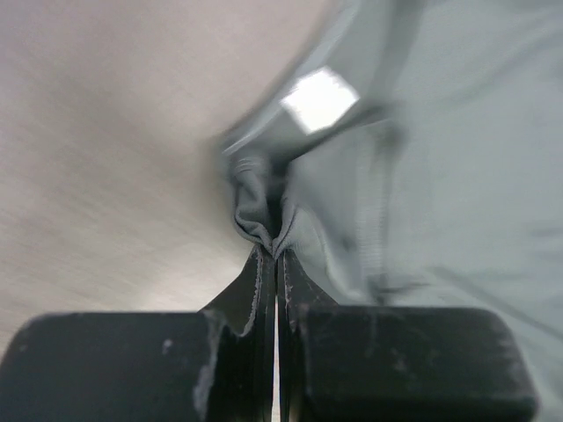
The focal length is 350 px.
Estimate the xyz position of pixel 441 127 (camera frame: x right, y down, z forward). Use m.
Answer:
(0.110, -0.060, 0.238)

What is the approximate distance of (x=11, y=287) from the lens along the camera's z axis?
158 mm

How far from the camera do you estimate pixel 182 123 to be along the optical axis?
0.561ft

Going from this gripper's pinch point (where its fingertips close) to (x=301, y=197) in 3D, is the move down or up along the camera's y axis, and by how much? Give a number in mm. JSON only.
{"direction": "up", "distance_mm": 27}

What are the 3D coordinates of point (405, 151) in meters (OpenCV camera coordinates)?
(0.083, -0.041, 0.231)

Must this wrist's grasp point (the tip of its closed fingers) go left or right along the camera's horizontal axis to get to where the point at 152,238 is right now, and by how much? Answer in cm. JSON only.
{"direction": "left", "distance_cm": 6.4}

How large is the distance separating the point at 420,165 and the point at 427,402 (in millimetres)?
231

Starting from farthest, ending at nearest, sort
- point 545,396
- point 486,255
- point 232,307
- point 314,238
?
point 545,396
point 486,255
point 314,238
point 232,307

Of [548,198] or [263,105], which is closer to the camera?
[263,105]

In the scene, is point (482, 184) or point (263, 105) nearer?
point (263, 105)

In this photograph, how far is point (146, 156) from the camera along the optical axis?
0.168 meters

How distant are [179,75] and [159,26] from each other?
0.072 ft

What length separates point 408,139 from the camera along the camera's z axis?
0.752 feet

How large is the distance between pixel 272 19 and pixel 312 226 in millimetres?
110

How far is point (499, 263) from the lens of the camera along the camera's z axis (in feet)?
0.952

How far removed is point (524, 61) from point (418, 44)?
0.099 metres

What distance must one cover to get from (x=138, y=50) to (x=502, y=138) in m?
0.257

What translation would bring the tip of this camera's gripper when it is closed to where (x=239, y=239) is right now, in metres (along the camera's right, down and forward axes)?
(-0.021, -0.003, 0.050)

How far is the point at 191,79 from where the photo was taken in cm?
16.8

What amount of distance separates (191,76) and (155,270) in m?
0.101

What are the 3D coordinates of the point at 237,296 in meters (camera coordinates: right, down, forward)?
(-0.012, 0.022, 0.090)

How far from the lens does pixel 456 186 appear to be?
25.6cm

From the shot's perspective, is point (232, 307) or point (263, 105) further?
point (263, 105)

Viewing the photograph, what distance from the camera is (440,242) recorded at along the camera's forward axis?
260 millimetres

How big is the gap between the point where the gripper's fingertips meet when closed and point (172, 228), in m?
0.064

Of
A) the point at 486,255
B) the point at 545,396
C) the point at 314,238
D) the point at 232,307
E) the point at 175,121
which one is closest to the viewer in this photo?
the point at 232,307

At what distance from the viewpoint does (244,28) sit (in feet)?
0.563
